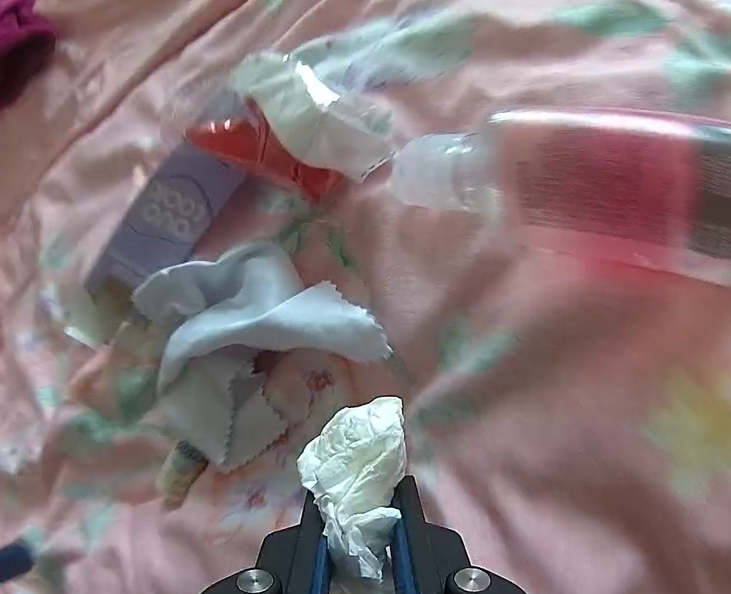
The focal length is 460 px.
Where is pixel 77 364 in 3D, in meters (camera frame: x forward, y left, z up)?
(0.243, 0.178, -0.035)

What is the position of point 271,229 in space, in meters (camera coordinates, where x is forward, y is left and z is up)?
(0.197, 0.040, 0.030)

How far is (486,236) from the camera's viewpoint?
0.481 ft

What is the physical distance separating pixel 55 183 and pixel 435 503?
40.5 centimetres

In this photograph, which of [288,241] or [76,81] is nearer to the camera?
[288,241]

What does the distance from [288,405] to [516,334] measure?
0.083 m

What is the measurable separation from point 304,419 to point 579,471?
9.3cm

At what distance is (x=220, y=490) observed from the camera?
16.5 centimetres

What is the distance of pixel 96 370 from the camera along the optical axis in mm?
218

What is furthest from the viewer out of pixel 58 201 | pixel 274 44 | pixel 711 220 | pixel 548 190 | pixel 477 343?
pixel 58 201

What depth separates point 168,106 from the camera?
0.932ft

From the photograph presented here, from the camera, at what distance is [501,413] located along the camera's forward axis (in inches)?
4.97

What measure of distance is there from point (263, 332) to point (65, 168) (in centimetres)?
32.2

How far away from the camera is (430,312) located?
0.486 ft

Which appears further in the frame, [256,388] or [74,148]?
[74,148]

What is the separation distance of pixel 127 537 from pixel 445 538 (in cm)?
17.5

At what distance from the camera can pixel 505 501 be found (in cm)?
11.7

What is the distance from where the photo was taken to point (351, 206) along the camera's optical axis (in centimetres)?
17.3

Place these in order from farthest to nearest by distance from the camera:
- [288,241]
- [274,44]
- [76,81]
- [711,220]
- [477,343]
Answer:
[76,81]
[274,44]
[288,241]
[477,343]
[711,220]

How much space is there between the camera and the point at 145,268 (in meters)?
0.202

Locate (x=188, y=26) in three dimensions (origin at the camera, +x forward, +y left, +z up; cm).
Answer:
(31.5, 14.1, 23.0)

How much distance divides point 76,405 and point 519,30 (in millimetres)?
293

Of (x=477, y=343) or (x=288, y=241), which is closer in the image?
(x=477, y=343)
